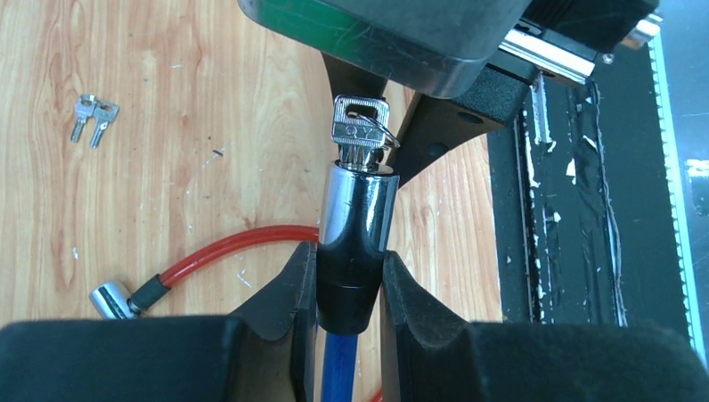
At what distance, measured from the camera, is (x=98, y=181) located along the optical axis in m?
0.327

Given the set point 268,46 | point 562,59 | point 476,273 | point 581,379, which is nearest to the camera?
point 581,379

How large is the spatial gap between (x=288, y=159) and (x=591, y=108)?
26.6cm

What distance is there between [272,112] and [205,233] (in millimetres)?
117

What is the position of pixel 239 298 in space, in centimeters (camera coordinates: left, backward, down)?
(9.4, -31.2, 7.9)

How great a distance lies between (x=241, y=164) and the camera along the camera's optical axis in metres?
0.328

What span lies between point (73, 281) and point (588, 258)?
1.400ft

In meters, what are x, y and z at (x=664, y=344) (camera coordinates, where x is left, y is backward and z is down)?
(-0.028, -0.034, 0.013)

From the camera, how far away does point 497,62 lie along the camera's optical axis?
99mm

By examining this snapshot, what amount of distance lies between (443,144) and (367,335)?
0.682 feet

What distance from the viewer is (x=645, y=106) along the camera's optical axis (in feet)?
1.080

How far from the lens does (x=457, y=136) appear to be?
0.131 meters

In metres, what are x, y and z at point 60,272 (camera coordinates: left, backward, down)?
(0.244, -0.316, 0.059)

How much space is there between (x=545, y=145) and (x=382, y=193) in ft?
0.857

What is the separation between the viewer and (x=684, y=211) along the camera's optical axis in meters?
0.316

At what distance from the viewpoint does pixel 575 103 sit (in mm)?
332

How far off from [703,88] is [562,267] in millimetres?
204

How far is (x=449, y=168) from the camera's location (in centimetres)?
32.6

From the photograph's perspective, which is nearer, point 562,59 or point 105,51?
point 562,59

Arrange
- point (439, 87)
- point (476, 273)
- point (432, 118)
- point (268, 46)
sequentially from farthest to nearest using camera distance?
1. point (268, 46)
2. point (476, 273)
3. point (432, 118)
4. point (439, 87)

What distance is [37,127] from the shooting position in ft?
1.097

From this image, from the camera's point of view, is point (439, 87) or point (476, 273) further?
point (476, 273)
